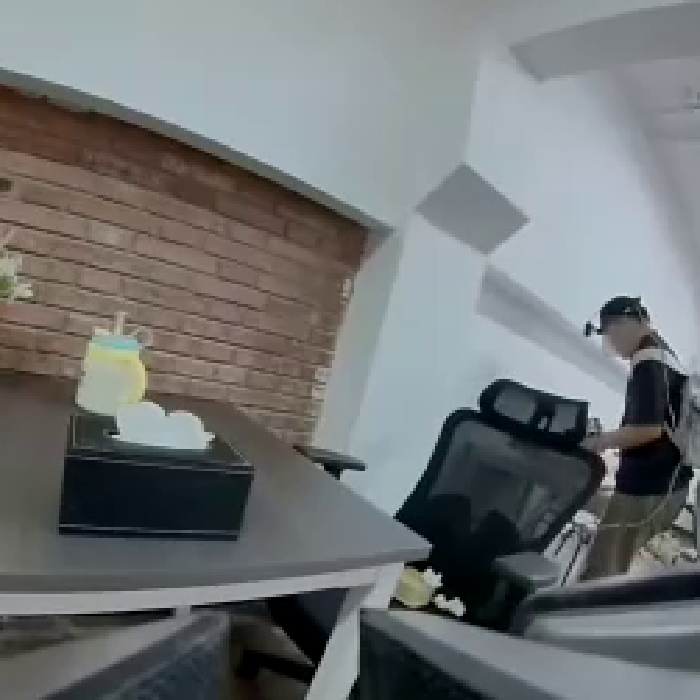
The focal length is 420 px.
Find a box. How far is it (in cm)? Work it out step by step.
Pixel: (121, 486)
Endpoints: (66, 471), (249, 491)
Span in the image = √((249 − 66)² + (491 − 471)²) = 184 px
Physical span ≈ 19.8 cm
Depth = focal length × physical span ÷ span in the image = 420 × 19.8 ÷ 184 = 45.2 cm
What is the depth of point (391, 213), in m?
1.228
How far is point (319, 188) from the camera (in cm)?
108.0
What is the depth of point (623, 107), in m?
1.970
